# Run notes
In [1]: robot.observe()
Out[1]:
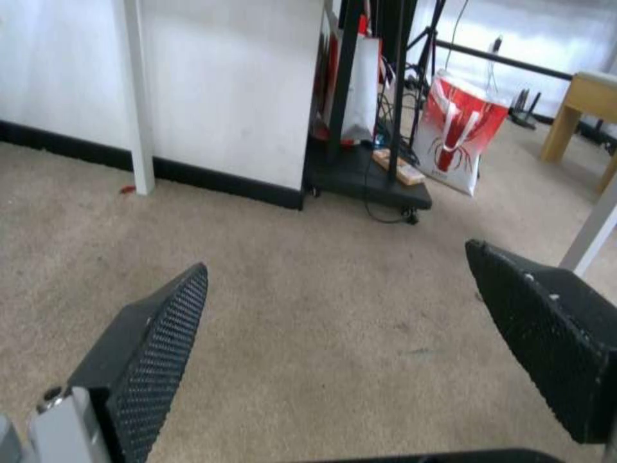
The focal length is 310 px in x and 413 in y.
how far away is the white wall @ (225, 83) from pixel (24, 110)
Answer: Roughly 0.582 metres in a straight line.
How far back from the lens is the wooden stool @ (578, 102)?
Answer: The depth is 1.690 metres.
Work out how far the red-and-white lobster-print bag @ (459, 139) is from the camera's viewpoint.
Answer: Depth: 1.209 metres.
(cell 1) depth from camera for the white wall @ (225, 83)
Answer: Looks like 0.810 metres.
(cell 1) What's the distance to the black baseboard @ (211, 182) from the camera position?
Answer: Roughly 0.918 metres.
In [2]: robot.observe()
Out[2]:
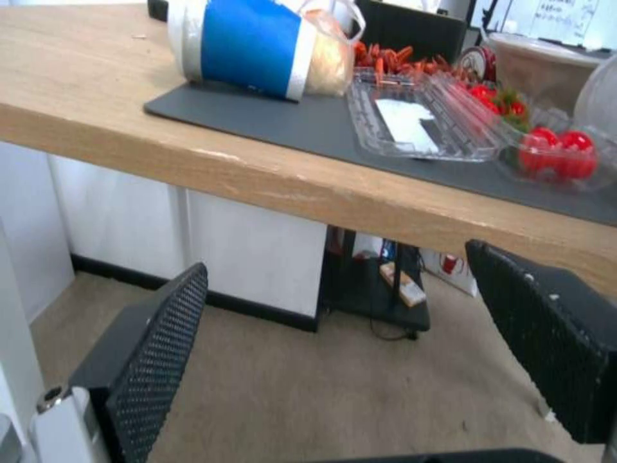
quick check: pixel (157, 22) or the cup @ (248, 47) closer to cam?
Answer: Going with the cup @ (248, 47).
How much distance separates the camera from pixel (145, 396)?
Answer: Its depth is about 0.079 metres.
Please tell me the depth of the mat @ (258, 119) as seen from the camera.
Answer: About 0.254 metres from the camera.
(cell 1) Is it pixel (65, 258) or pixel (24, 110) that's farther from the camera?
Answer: The more distant is pixel (24, 110).
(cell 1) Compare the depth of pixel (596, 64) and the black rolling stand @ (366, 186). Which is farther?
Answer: Pixel (596, 64), by depth.
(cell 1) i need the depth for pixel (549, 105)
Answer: Pixel (549, 105) sits about 2.712 metres away.
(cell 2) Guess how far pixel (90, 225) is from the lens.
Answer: 1.067 metres, roughly.
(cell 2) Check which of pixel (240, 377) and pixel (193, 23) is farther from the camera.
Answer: The more distant is pixel (240, 377).
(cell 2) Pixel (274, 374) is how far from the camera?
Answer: About 0.975 metres.
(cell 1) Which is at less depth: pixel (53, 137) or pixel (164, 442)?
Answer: That's pixel (164, 442).
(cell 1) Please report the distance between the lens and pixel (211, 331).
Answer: 0.586 metres from the camera.
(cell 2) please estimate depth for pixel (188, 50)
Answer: I'd estimate 0.270 metres.
